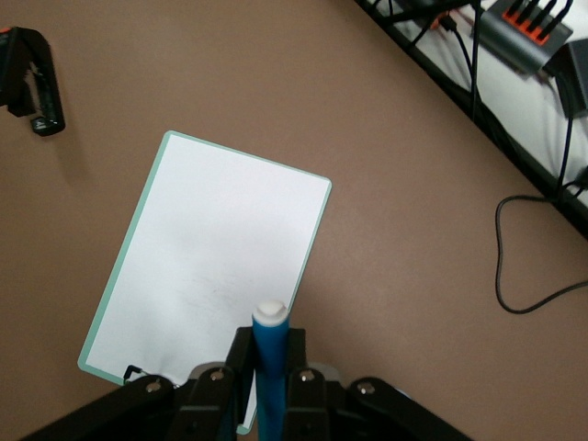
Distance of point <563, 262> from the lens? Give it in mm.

approx. 398 mm

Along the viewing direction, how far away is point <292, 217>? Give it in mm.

approx. 425 mm

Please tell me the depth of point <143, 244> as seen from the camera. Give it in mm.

approx. 434 mm

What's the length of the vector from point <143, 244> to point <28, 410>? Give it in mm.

approx. 236 mm

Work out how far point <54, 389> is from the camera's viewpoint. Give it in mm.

approx. 420 mm

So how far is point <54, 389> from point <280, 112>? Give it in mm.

approx. 432 mm

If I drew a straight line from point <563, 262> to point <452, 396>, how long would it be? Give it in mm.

approx. 197 mm

